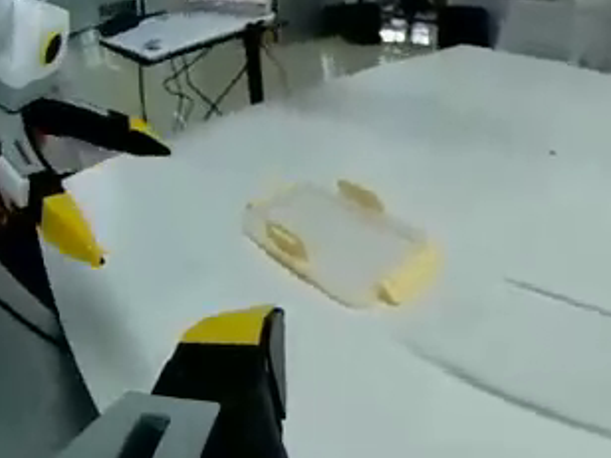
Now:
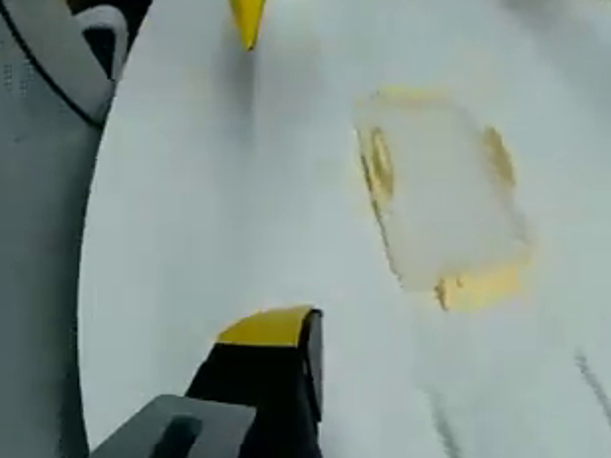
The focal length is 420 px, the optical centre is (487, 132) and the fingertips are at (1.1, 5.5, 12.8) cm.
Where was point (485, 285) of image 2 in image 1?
[411, 278]
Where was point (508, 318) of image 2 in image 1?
[443, 286]
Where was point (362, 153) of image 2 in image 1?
[263, 247]
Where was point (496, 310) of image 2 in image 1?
[434, 288]
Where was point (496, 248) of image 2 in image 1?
[397, 253]
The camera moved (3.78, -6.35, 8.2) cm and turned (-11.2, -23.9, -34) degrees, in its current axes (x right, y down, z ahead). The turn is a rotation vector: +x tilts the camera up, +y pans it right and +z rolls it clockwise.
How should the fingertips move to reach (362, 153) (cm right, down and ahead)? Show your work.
Match in image 1: (263, 247)
Lens distortion: too large to triangulate
Estimated depth ~ 30.9 cm
Right of the camera ~ -9.5 cm
Down from the camera ~ 1.6 cm
Offset = (right, down, depth) - fingertips = (-9.5, 1.6, 30.9) - (1.1, 5.5, 12.8) = (-10.6, -3.9, 18.1) cm
Is that point where the fingertips would close? no
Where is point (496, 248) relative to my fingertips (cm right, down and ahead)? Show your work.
Match in image 1: (397, 253)
Lens distortion: small
With the camera's turn undone = (397, 253) rotated by (11.2, 23.9, 34) degrees = (539, 152)
Parallax in y = 152 - 248 = -96 px
Pixels from centre = 152 - 132 = 20 px
Depth = (focal length * move down - pixels from centre * move ahead) / parallax = (420 * (-6.35) - 20 * 8.2) / (-96) = (-2667 - 164) / (-96) = -2831 / (-96) = 29.5 cm
Right of the camera ~ 0.7 cm
Down from the camera ~ 8.4 cm
Offset = (right, down, depth) - fingertips = (0.7, 8.4, 29.5) - (1.1, 5.5, 12.8) = (-0.4, 2.9, 16.7) cm
Is that point where the fingertips would close? no
